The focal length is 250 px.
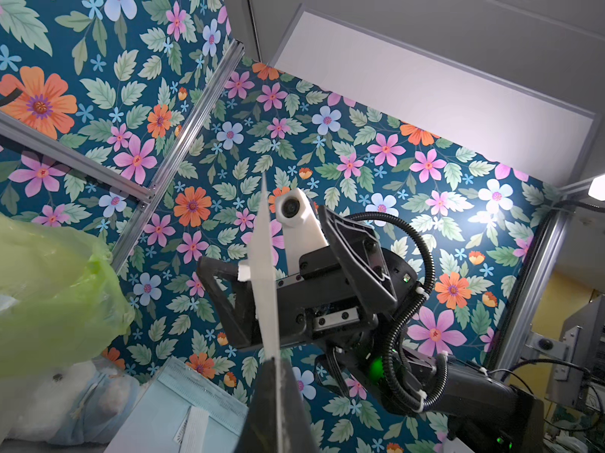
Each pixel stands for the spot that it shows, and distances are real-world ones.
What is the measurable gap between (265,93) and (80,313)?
2.551 ft

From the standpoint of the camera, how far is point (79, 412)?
1.230 ft

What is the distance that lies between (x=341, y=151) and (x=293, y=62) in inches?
14.44

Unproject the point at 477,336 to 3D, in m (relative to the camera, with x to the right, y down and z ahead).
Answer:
(0.454, 0.272, 0.706)

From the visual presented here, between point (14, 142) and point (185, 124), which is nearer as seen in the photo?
point (14, 142)

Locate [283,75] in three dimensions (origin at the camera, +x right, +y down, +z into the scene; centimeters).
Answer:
(-6.7, -46.0, 82.7)

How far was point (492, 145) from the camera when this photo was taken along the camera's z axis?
80.2cm

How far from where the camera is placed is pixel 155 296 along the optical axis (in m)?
0.72

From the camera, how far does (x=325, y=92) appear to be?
81.7 cm

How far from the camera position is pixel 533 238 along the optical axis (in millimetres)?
744

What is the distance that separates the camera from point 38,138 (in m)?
0.39

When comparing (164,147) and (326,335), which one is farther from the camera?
(164,147)

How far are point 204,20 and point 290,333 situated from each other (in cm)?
76.3

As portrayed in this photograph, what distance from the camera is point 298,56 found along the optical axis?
0.89 meters

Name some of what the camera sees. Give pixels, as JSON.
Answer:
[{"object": "receipt", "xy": [264, 273]}]

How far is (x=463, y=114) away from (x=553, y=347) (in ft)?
2.03

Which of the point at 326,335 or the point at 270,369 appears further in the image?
the point at 326,335

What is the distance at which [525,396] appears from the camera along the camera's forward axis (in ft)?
1.19
